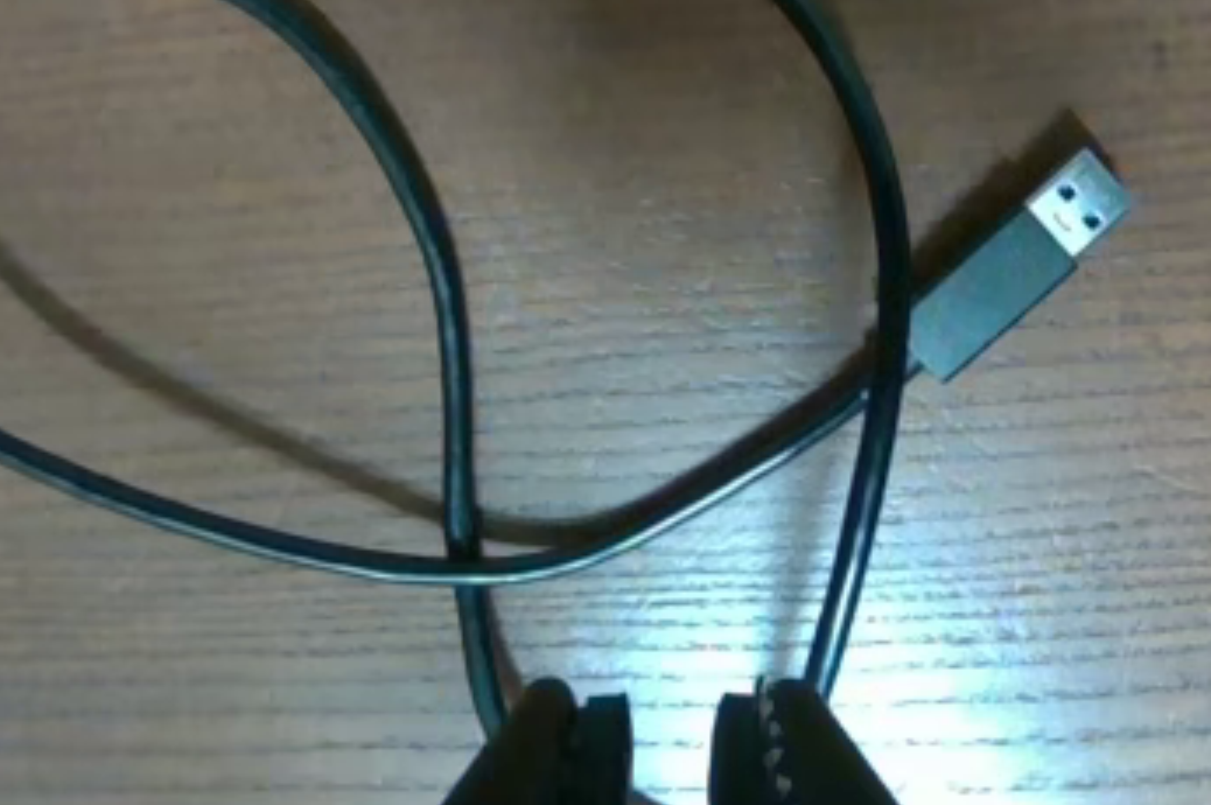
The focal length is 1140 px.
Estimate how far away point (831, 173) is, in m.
0.177
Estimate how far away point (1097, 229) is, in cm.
17.3
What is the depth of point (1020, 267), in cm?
17.3
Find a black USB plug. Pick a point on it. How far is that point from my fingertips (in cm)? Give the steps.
Where the fingertips would meet: at (658, 751), depth ≈ 9.5 cm
Black USB plug: at (1006, 274), depth ≈ 17.3 cm
Forward = object depth - fingertip depth = 17.3 - 9.5 = 7.8 cm
Right of the fingertips ≈ 5.2 cm
Down from the fingertips ≈ -4.5 cm
Distance = sqrt(forward^2 + right^2 + down^2) = sqrt(7.8^2 + 5.2^2 + (-4.5)^2) = 10.4 cm
